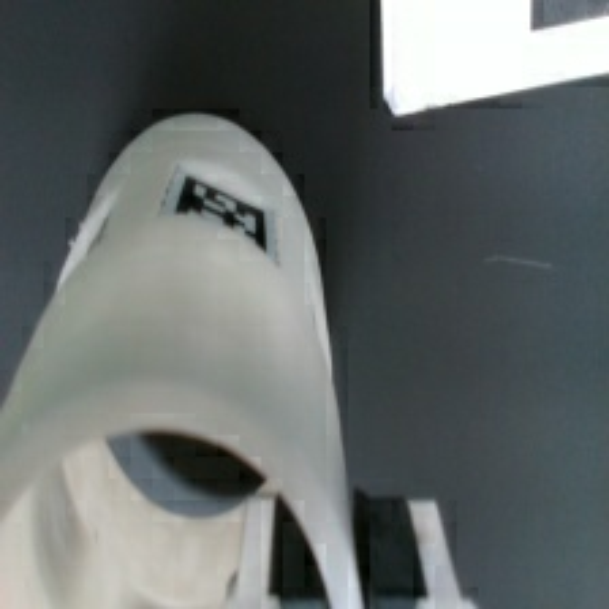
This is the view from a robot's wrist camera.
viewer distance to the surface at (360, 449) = 175mm
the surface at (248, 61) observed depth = 152mm
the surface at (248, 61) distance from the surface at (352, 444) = 92mm
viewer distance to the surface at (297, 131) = 156mm
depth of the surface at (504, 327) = 170mm
